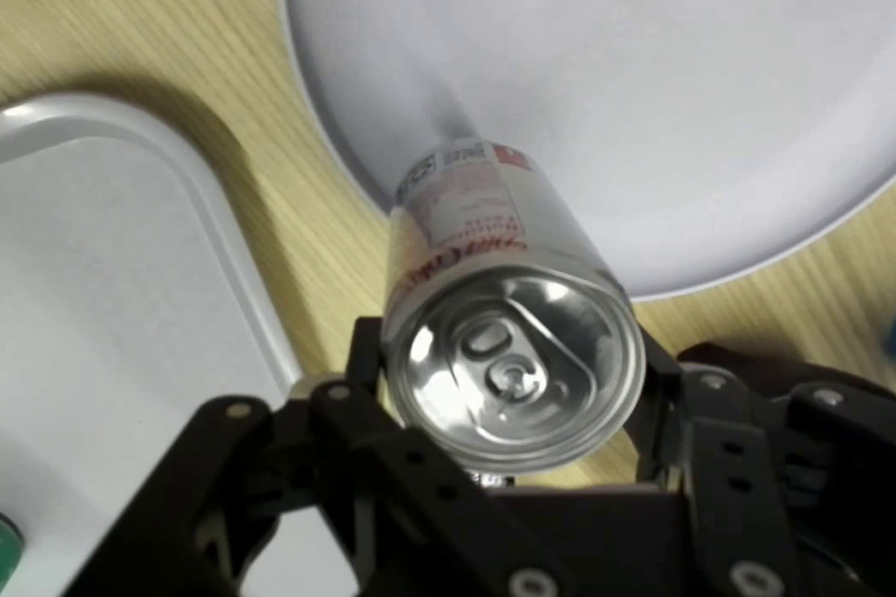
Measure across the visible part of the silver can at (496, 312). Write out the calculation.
Physical span ≈ 5.7 cm
Endpoints: (388, 384), (594, 247)
Span in the image = √((594 − 388)² + (384 − 247)²) = 247 px
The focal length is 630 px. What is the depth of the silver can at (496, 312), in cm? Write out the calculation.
Depth = focal length × physical span / span in the image = 630 × 5.7 / 247 = 14.5 cm
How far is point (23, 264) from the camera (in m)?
0.284
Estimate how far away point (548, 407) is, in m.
0.142
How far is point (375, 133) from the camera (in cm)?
25.0
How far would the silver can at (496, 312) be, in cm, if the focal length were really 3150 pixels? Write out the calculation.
Depth = focal length × physical span / span in the image = 3150 × 5.7 / 247 = 72.7 cm
